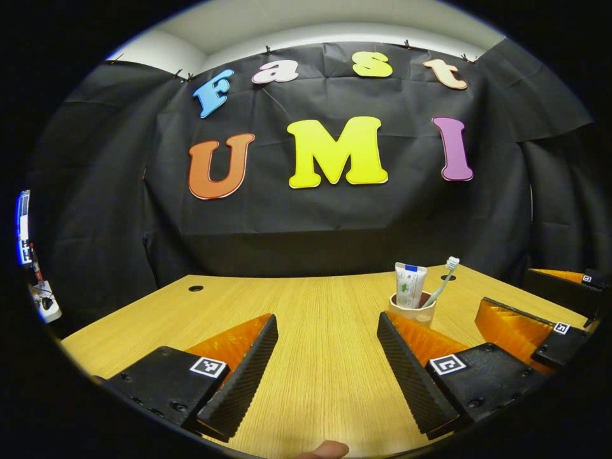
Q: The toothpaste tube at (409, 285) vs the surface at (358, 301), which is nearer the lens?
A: the toothpaste tube at (409, 285)
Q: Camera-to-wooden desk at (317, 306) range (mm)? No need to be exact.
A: approximately 421 millimeters
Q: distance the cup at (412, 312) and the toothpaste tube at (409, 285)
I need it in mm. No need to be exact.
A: approximately 53 millimeters
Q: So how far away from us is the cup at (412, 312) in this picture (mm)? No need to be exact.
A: approximately 265 millimeters
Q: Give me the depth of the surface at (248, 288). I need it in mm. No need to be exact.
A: approximately 530 millimeters
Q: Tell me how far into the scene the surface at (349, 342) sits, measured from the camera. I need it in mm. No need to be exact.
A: approximately 282 millimeters
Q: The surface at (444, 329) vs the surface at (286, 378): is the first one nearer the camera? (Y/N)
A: N
